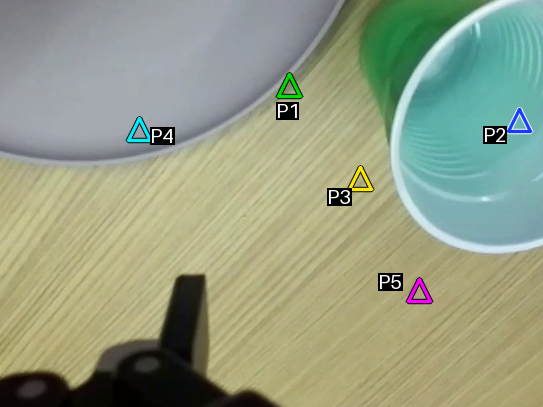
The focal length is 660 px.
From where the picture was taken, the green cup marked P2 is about 11.0 inches away.
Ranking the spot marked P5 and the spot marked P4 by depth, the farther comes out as the spot marked P5.
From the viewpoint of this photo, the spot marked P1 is 12.8 inches away.
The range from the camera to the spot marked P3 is 13.8 inches.
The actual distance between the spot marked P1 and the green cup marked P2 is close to 4.3 inches.
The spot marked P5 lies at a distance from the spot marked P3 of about 3.3 inches.
